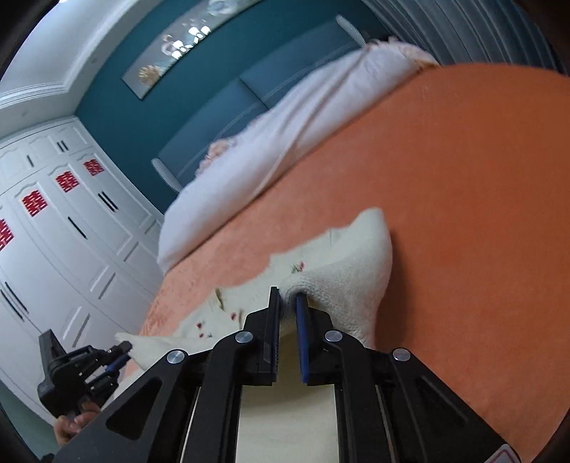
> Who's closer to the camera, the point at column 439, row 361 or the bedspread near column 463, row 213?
I'd say the point at column 439, row 361.
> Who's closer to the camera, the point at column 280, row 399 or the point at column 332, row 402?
I'd say the point at column 332, row 402.
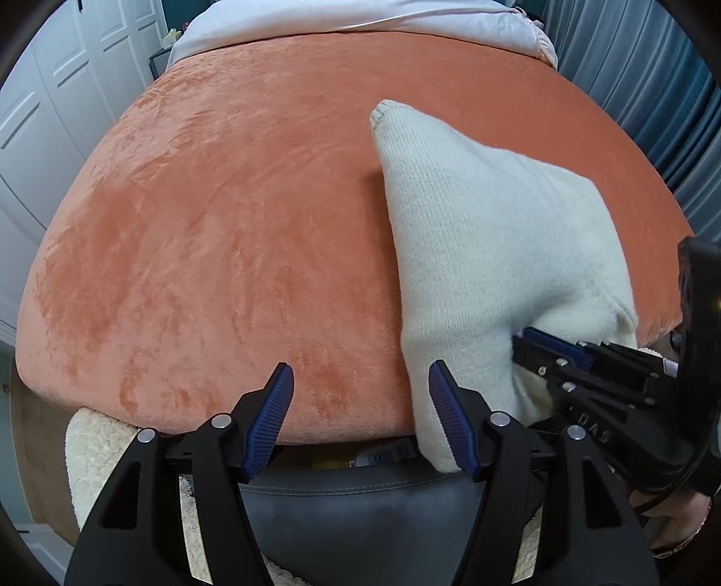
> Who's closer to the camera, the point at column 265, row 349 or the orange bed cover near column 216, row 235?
I'd say the point at column 265, row 349.
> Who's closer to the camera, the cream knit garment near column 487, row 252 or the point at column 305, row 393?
I'd say the cream knit garment near column 487, row 252.
